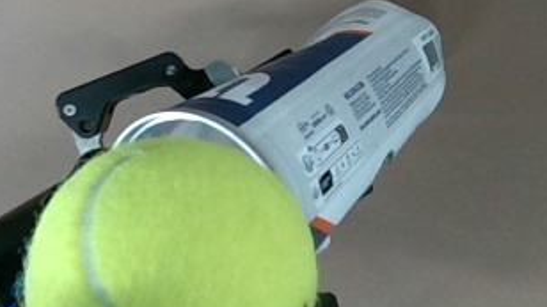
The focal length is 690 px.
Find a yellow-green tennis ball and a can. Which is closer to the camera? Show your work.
Yellow-green tennis ball: at (171, 275), depth ≈ 11.2 cm
Can: at (325, 114), depth ≈ 22.6 cm
Depths: 11.2 < 22.6
Closer to the camera: yellow-green tennis ball
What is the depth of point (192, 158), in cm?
12.7
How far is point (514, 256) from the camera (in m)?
0.401
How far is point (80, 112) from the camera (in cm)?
31.2
